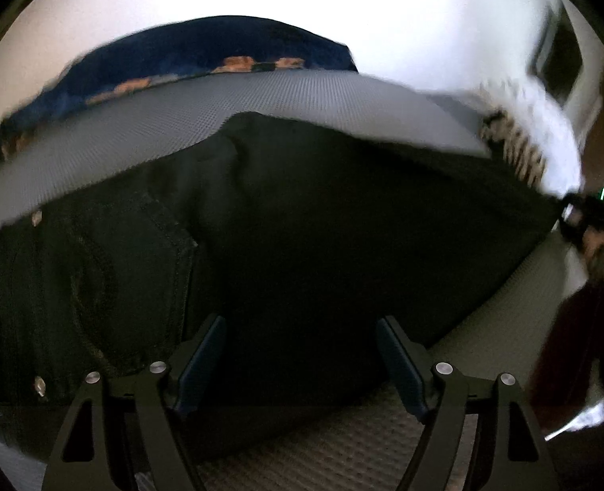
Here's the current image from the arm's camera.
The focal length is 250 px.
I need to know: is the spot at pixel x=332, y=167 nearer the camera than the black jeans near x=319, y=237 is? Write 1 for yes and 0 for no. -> 0
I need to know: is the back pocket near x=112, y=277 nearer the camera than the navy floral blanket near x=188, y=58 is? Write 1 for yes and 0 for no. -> 1
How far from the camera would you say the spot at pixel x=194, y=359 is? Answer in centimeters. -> Estimated at 7.6 cm.
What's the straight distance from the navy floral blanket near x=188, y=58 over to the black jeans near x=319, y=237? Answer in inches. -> That's roughly 15.2 in.
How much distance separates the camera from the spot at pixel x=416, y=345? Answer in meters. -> It's about 0.086 m away.
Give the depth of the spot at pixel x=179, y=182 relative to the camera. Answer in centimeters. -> 16.1 cm from the camera.
